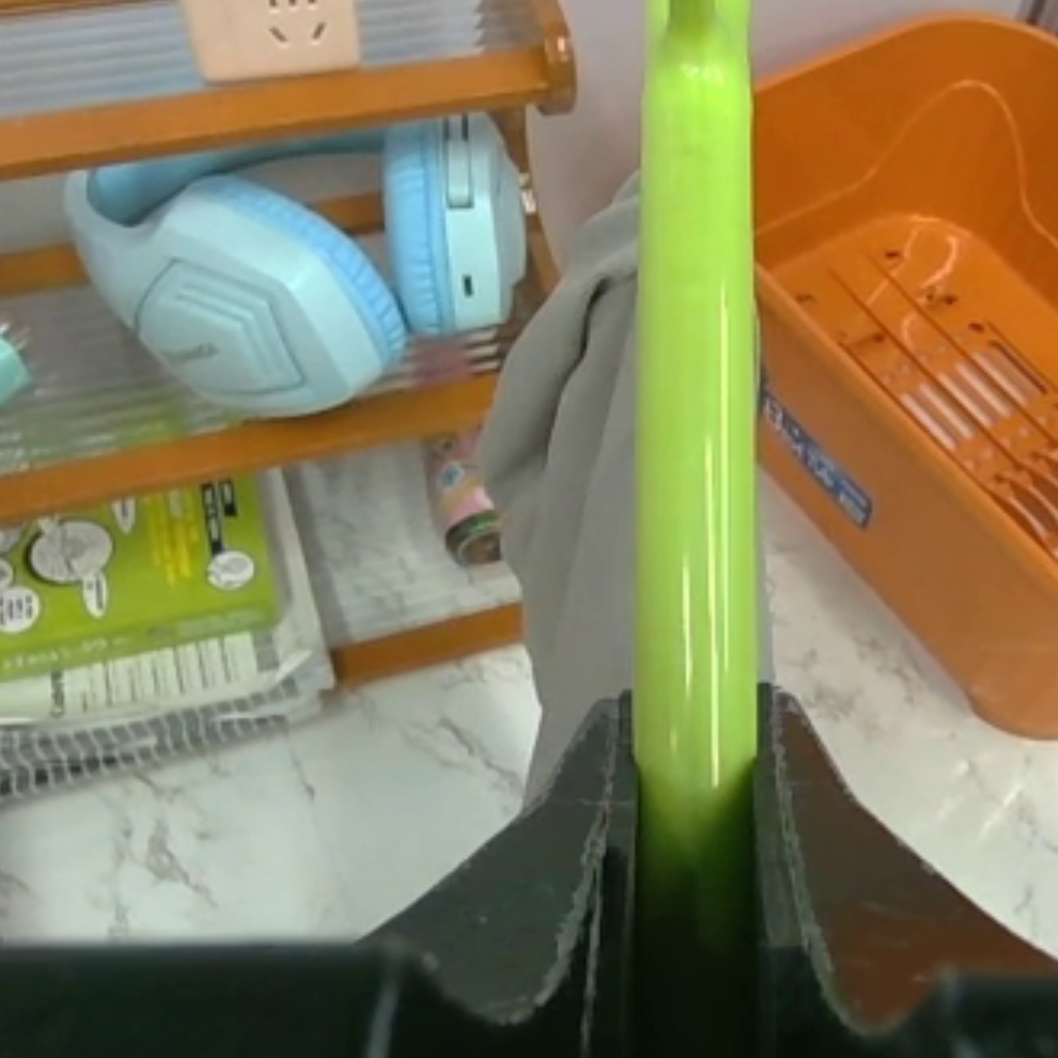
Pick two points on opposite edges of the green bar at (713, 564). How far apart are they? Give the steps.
Physical size ≈ 1.1 cm
Opposite edges: (639, 564), (758, 564)
Size in the image = 758 - 639 = 119 px
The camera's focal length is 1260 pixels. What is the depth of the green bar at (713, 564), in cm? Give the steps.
Depth = focal length · physical size / size in the image = 1260 · 1.1 / 119 = 11.6 cm
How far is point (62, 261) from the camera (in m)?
0.567
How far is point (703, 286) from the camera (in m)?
0.123
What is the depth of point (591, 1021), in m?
0.075
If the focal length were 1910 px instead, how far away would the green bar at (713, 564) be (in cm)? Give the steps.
Depth = focal length · physical size / size in the image = 1910 · 1.1 / 119 = 17.7 cm
